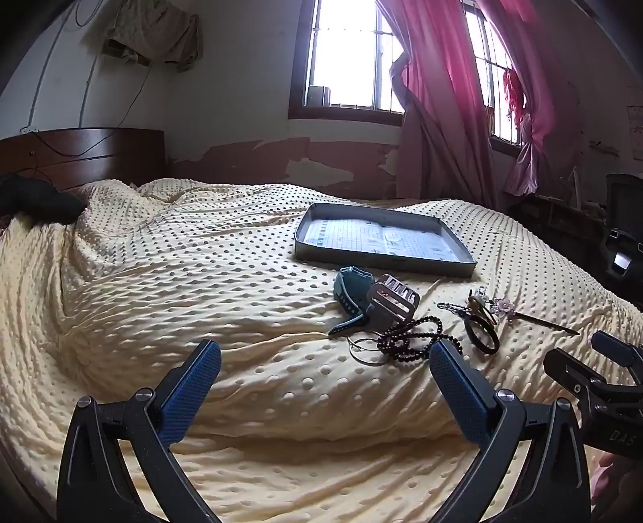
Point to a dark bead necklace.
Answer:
(410,338)

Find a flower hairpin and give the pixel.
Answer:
(535,318)

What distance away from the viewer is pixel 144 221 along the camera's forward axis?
50.4cm

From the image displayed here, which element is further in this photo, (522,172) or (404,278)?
(522,172)

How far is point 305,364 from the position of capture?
215mm

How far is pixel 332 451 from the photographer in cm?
17.9

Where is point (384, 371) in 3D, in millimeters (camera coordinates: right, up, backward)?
(57, -93, -210)

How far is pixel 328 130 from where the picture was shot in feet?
3.936

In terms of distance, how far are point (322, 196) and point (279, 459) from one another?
81.8 centimetres

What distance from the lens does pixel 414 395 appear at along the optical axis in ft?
0.638

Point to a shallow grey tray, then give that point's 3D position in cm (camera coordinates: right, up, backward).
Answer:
(383, 240), at (13.1, 6.7, -52.3)

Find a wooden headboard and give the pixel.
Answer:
(80, 157)

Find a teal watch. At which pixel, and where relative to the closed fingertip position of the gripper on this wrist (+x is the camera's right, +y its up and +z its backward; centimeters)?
(354, 288), offset (4.1, 1.3, -18.8)

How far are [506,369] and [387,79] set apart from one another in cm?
156.5

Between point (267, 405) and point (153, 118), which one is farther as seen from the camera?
point (153, 118)

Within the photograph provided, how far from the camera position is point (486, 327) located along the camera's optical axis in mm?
254

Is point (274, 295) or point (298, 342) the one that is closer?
point (298, 342)

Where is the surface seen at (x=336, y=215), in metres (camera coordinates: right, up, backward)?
(0.033, 0.142, -0.618)

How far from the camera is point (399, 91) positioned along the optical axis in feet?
3.515

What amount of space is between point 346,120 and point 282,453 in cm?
141.1

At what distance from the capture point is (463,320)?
27.0 centimetres

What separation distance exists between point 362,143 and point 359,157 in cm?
8.1
